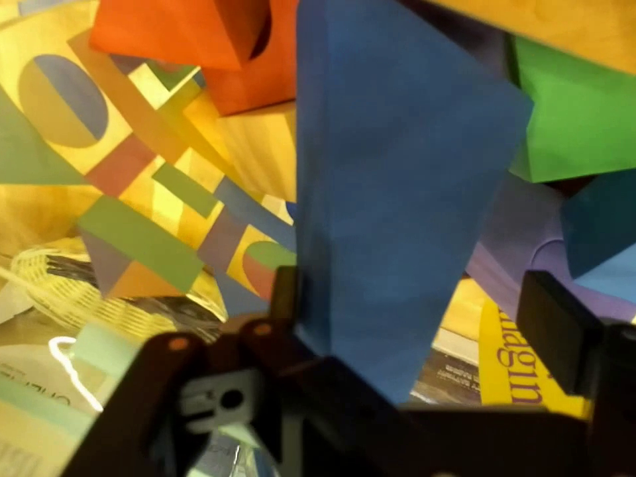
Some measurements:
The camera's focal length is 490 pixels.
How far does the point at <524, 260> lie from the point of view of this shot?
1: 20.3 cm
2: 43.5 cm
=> 1
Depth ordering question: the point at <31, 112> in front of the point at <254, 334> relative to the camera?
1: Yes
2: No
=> 2
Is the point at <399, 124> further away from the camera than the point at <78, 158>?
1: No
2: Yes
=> 1
